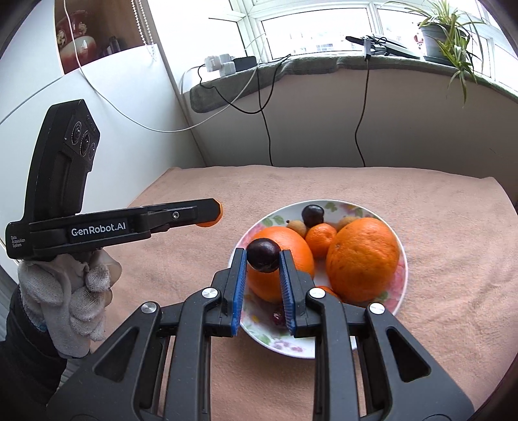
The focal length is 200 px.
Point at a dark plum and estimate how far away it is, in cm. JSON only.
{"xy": [263, 259], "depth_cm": 11.4}
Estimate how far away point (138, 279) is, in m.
0.251
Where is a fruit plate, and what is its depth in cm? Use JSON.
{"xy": [399, 278], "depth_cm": 13.5}
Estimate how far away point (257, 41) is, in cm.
89.5
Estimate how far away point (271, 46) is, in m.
0.949
